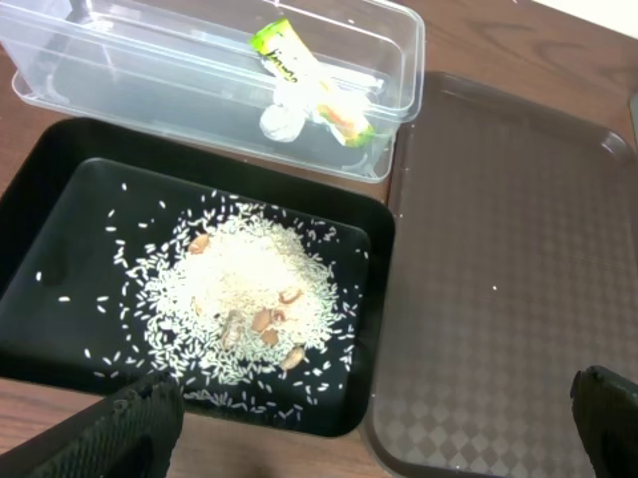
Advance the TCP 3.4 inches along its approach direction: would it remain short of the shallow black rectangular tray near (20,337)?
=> Yep.
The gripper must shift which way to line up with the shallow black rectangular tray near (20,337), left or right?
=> left
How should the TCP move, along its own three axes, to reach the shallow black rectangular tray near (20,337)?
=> 9.3 inches left / 4.4 inches down / 6.2 inches forward.
